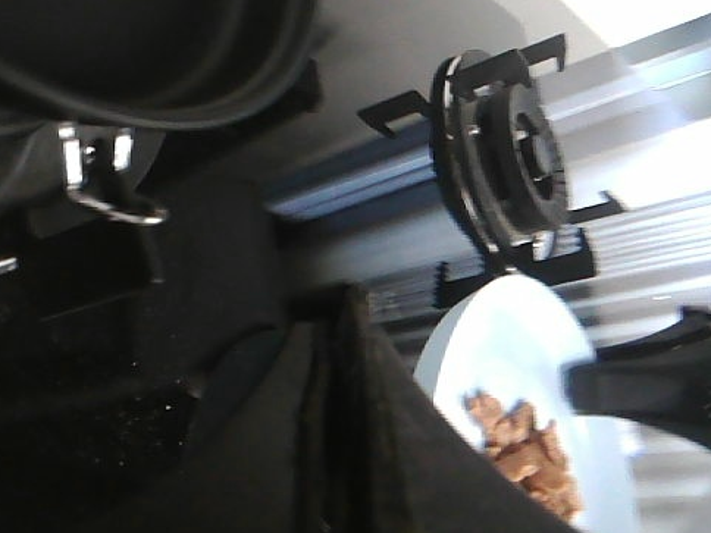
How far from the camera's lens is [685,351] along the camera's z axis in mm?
358

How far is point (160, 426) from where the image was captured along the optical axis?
244 mm

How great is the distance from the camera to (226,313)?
27.9 centimetres

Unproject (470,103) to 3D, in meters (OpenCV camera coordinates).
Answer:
(0.080, -0.113, 0.493)

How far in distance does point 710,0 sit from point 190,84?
3.319ft

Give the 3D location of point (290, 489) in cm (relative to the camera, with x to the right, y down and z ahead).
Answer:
(-0.6, 2.1, 7.1)

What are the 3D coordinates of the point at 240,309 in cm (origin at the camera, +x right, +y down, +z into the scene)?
(-4.5, 1.7, 28.5)

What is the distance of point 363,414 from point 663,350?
31.2 cm

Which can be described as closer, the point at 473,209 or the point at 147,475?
the point at 147,475

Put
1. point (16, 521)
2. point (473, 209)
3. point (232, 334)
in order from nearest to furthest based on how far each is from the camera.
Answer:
point (16, 521), point (232, 334), point (473, 209)

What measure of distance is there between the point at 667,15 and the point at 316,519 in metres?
1.102

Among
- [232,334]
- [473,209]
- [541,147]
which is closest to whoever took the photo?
[232,334]

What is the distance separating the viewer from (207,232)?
10.99 inches

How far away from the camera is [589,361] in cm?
37.6

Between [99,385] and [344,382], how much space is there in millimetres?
144

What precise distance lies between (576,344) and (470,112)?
0.192 m

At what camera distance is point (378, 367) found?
3.93 inches

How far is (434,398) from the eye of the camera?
0.252 metres

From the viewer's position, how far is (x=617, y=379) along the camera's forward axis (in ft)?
1.205

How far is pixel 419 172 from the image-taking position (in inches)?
17.24

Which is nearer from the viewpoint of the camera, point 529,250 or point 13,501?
point 13,501

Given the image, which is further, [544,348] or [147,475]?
[544,348]

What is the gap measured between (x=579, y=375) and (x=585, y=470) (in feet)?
0.164
